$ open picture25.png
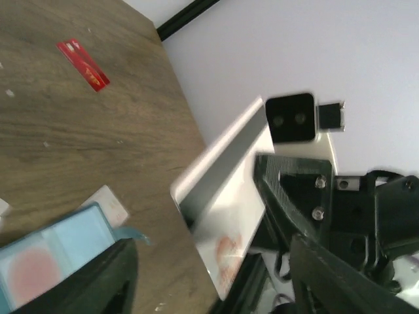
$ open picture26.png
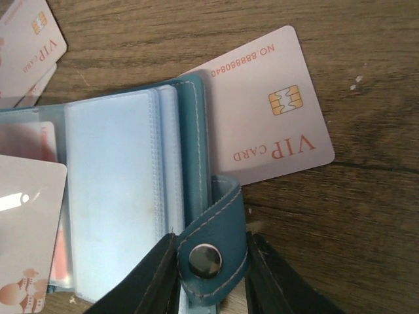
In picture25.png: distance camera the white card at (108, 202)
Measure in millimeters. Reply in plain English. It's 337 mm away.
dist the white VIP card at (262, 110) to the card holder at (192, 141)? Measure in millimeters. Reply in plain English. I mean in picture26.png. ~30 mm
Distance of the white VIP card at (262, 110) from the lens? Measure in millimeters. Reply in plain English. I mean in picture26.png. It's 100 mm away.
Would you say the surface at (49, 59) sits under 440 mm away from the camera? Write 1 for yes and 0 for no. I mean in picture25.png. 1
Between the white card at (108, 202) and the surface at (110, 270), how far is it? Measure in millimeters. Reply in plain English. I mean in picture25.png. Around 285 mm, point to point.
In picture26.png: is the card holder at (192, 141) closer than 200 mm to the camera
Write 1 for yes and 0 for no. 1
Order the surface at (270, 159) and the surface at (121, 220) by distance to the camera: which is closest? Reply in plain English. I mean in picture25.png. That's the surface at (270, 159).
